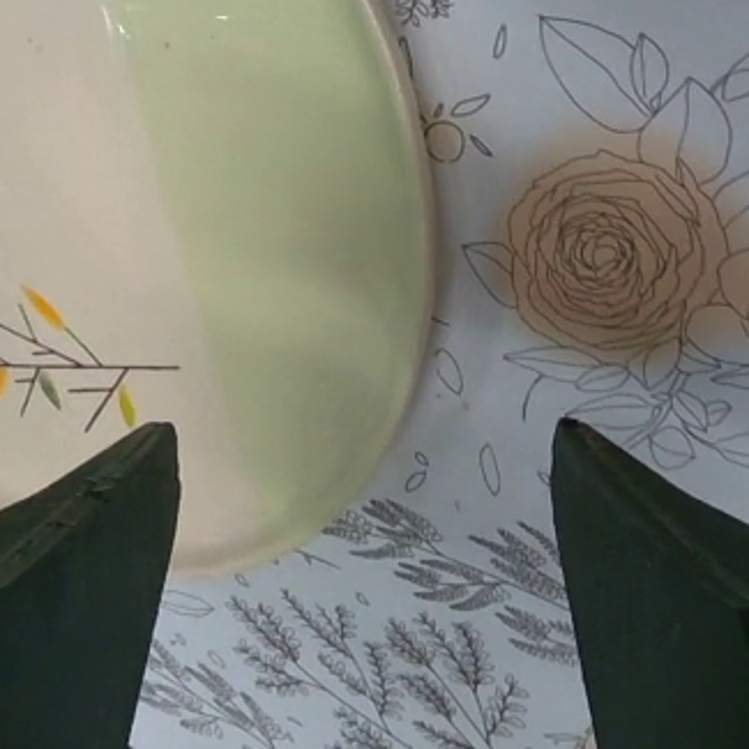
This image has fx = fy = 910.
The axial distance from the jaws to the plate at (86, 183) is 8.3 centimetres.
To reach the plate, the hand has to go left.
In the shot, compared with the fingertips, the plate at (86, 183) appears higher.
